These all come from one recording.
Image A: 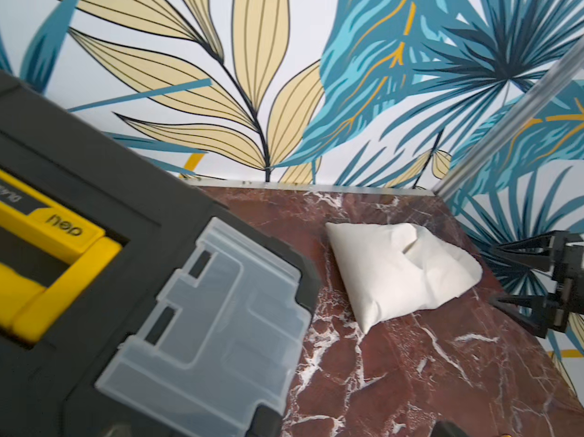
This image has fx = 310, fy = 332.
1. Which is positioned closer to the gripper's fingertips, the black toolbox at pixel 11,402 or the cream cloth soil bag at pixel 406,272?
The black toolbox
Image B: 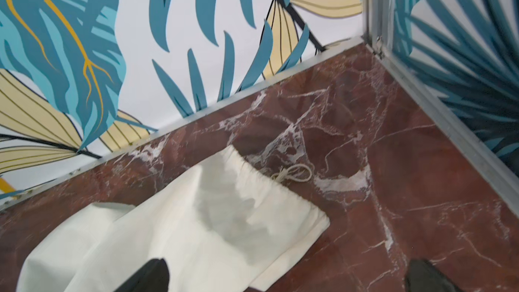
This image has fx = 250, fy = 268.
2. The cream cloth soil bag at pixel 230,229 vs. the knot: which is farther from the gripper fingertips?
The knot
